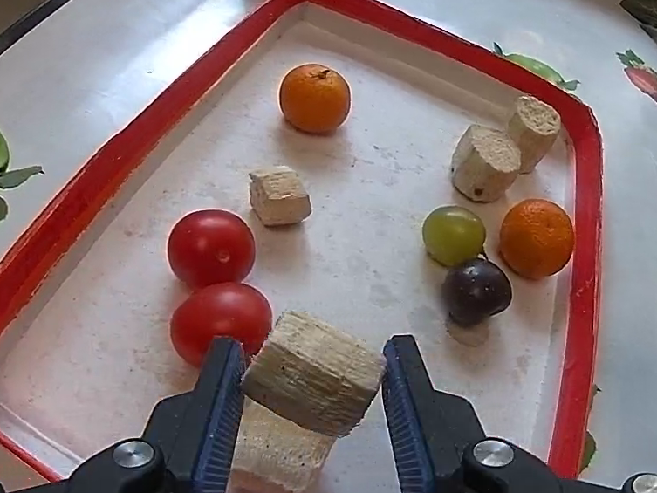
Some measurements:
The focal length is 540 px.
If this image had been mistakenly mirrored left-to-right, on which side of the small beige cube at <277, 189> would the green grape at <451, 233> appear, right or left? Left
If the picture were reflected across its vertical centre line, is the small beige cube at <277, 189> then to the right or left of the green grape at <451, 233>? Right
